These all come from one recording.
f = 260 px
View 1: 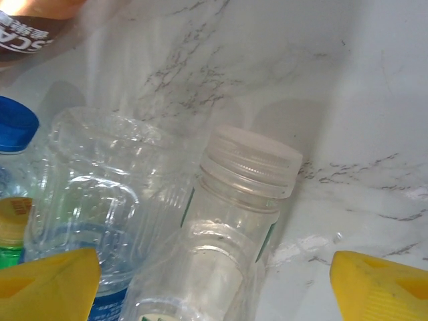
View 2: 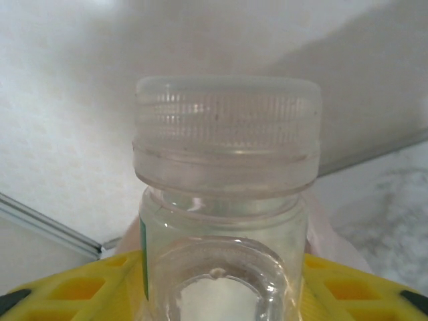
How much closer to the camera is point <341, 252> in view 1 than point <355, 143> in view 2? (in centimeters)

49

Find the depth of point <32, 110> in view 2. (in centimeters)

49

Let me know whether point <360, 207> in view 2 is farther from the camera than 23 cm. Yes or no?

yes

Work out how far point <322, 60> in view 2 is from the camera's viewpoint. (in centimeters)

43

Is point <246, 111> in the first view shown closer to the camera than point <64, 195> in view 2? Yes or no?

yes

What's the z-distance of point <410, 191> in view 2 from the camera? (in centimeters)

48

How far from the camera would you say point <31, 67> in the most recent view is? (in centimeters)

42

